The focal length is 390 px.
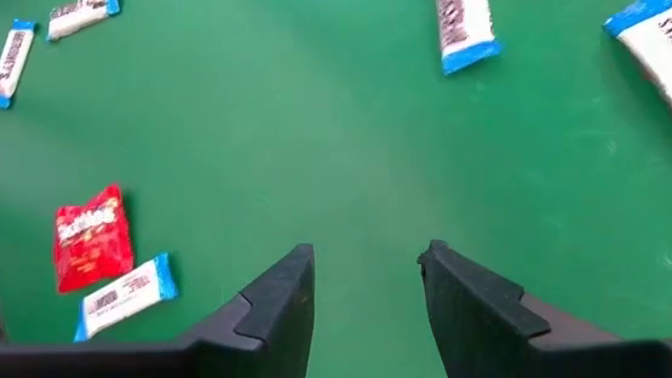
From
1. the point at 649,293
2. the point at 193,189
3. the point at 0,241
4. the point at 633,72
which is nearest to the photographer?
the point at 649,293

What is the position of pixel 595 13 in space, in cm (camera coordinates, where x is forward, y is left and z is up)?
(22.3, -14.8, 10.0)

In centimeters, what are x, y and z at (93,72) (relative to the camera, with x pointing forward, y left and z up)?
(36.7, 22.6, 10.9)

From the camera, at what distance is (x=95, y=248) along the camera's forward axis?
0.31 m

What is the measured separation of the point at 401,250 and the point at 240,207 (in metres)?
0.12

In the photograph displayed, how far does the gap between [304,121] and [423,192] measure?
97mm

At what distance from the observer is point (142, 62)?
34.7 centimetres

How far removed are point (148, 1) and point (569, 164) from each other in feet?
1.21

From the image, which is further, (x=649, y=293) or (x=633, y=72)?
(x=633, y=72)

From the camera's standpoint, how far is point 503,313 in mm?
66

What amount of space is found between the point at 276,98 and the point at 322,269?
0.419 feet

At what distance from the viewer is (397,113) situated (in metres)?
0.25

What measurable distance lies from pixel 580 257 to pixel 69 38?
473 mm

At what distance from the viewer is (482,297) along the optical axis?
0.235ft

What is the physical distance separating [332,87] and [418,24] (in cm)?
7.0

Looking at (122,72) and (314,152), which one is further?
(122,72)

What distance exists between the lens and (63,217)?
1.073ft

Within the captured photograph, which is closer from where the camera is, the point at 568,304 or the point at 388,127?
the point at 568,304

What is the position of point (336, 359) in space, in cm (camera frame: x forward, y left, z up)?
(23.5, 0.0, -10.2)

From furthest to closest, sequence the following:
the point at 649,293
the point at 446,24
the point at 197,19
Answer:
the point at 197,19, the point at 446,24, the point at 649,293

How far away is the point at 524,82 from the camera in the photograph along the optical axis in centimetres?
22.9

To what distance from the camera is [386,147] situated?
0.25 metres

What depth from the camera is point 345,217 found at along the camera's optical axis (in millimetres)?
251
